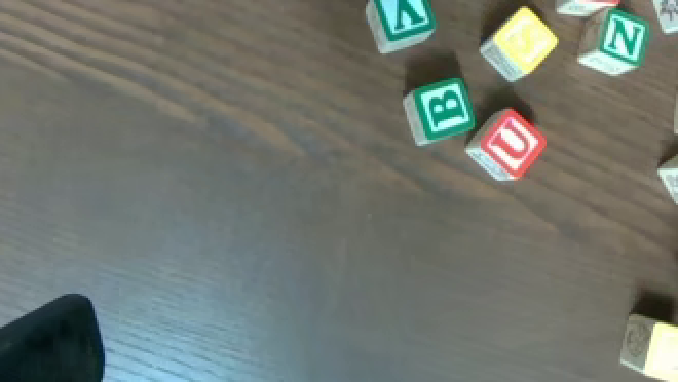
In which direction, right or left, would the red-bordered cube near (x=508, y=142) travel across the frame if it were taken away from the middle? -> Right.
Which way should the red-bordered cube near (x=508, y=142) slide to get farther from the centre of the photo, right or left? -> Right.
